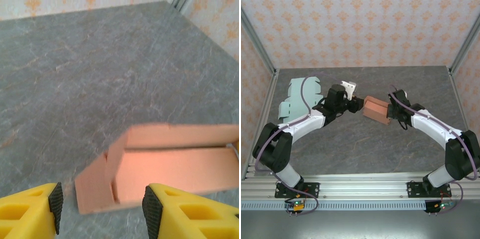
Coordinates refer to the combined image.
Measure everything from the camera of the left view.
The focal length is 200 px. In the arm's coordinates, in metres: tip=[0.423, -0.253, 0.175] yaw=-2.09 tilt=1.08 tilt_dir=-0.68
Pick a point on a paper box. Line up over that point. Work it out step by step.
Paper box: at (168, 166)
Where the gripper would land: (64, 227)
Offset right in the picture ≈ 0.072 m
Offset up in the picture ≈ 0.038 m
Picture right, in the arm's axes = (cos(yaw), sin(yaw)) = (cos(-2.09), sin(-2.09)) = (-0.496, -0.868)
Picture up, in the arm's axes = (-sin(yaw), cos(yaw)) = (0.868, -0.496)
Move = offset right × picture right + offset up × picture up = 0.072 × (-0.496, -0.868) + 0.038 × (0.868, -0.496) = (-0.003, -0.081) m
New position = tip + move = (0.423, -0.253) + (-0.003, -0.081) = (0.420, -0.334) m
Distance to move = √((-0.003)² + (-0.081)²) = 0.081 m
Already lined up (within 0.02 m)? 0.081 ≥ 0.02, so no
